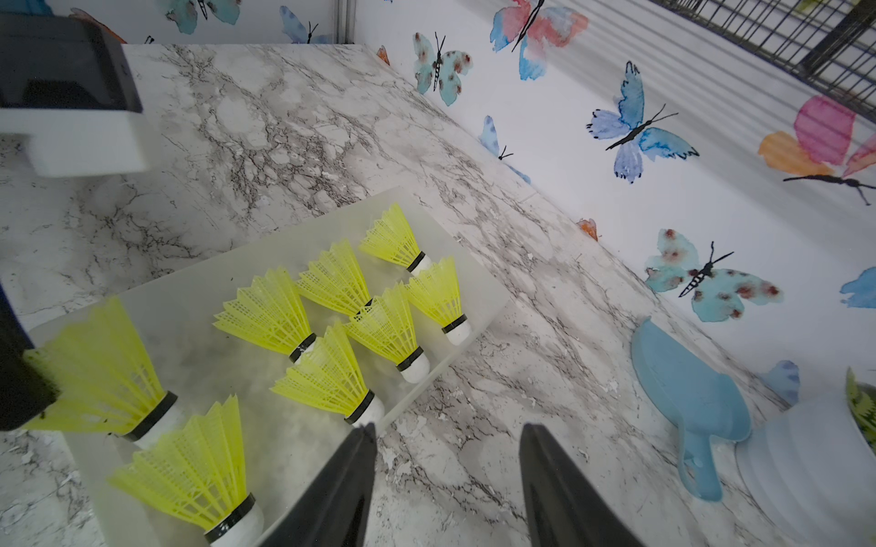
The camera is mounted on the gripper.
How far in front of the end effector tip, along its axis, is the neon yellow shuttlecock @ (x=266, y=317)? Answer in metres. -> 0.103 m
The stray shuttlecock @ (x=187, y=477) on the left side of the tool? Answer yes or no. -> yes
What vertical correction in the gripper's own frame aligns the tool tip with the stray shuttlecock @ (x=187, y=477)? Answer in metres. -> down by 0.066 m
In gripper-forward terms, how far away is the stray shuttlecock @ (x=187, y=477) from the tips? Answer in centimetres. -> 3.0 cm
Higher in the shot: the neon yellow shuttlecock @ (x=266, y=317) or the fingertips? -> the neon yellow shuttlecock @ (x=266, y=317)
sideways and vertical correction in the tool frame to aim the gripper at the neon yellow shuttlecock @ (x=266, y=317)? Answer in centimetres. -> left by 11.5 cm, down by 2.7 cm
